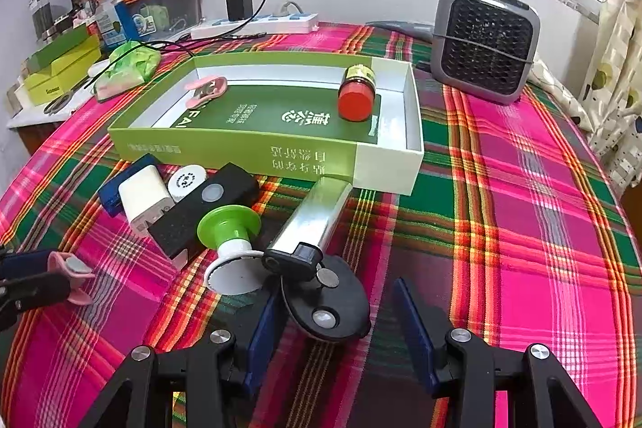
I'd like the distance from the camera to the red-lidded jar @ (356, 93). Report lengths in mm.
That's 197 millimeters.
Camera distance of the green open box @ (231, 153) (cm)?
16.5 centimeters or so.
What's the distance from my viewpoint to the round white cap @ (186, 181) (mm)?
It's 149 millimeters away.
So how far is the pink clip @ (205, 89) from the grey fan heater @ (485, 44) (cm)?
About 28.9 centimeters.
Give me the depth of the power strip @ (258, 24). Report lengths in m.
Depth: 0.398 meters.
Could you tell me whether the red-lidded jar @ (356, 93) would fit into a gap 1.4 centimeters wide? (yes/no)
no
